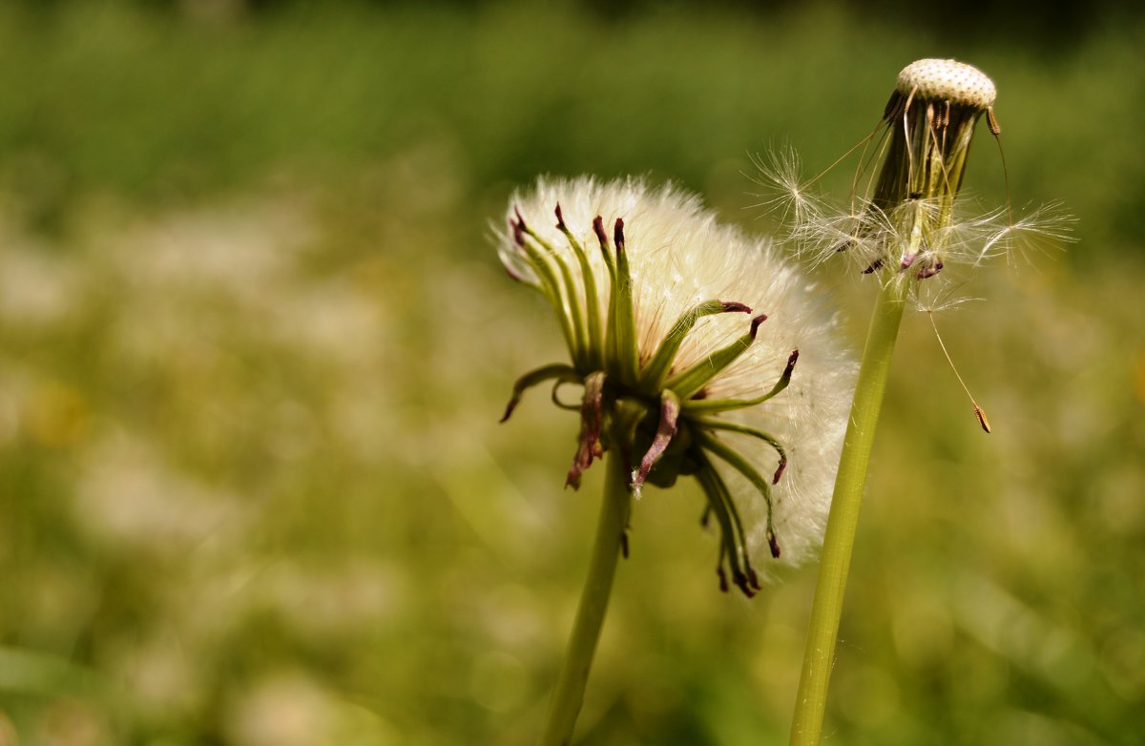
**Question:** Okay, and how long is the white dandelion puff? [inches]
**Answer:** ~1.5in

